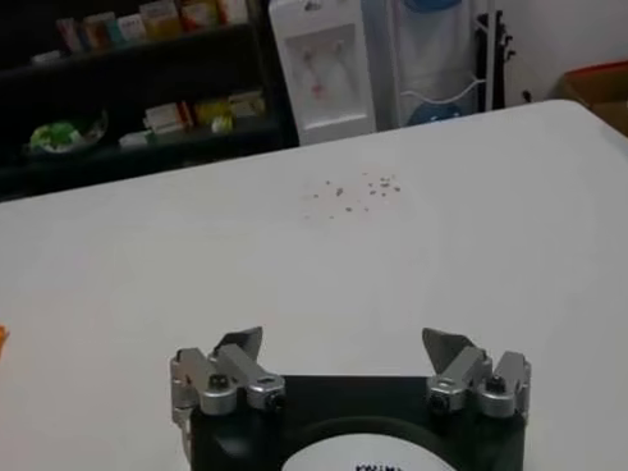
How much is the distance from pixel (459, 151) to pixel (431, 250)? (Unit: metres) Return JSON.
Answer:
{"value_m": 0.192}
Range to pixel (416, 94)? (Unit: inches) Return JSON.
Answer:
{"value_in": 66.9}
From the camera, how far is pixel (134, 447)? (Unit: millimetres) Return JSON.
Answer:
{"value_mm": 293}
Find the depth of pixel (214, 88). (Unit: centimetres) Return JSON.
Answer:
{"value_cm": 187.2}
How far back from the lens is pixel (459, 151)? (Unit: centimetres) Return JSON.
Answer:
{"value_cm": 52.4}
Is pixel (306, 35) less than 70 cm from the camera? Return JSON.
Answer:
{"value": false}
